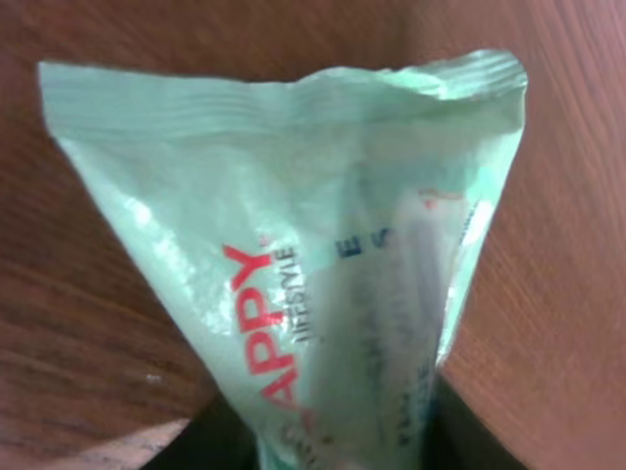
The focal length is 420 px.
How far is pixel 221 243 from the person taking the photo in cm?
7.3

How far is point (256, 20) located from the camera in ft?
0.260

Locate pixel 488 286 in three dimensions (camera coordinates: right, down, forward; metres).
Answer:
(0.058, 0.017, 0.137)

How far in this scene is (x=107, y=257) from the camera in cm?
7.5

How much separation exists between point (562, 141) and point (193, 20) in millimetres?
130

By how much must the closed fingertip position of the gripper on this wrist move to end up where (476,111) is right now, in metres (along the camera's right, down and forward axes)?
(0.039, -0.067, 0.013)

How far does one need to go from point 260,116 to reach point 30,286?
48 millimetres

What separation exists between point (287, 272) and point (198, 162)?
0.079 ft

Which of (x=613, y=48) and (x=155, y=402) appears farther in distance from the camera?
(x=613, y=48)

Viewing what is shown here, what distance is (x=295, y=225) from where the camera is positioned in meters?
0.075

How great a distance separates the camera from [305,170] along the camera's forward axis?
7.8cm

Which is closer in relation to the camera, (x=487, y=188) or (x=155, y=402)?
(x=155, y=402)

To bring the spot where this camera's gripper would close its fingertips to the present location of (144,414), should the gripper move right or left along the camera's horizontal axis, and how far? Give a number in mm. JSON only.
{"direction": "left", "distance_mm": 37}

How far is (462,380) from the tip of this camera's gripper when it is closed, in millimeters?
67

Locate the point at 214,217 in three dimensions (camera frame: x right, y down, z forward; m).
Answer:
(-0.017, -0.003, 0.073)

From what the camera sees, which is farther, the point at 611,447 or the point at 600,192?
the point at 611,447

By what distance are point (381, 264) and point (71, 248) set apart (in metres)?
0.053

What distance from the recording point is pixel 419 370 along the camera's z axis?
0.076 metres

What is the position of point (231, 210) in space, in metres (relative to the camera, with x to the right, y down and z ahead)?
(-0.014, -0.004, 0.074)

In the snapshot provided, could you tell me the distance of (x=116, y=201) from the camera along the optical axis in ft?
0.232

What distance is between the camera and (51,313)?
0.236ft

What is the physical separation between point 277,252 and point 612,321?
203mm

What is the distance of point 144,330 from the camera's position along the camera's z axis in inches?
3.18

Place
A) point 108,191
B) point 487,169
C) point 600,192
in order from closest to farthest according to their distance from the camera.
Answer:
point 108,191, point 487,169, point 600,192

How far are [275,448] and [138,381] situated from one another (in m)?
0.030

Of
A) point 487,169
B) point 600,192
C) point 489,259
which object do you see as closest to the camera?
point 487,169

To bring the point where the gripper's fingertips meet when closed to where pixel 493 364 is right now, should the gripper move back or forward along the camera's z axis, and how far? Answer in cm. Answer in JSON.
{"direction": "forward", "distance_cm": 5.4}
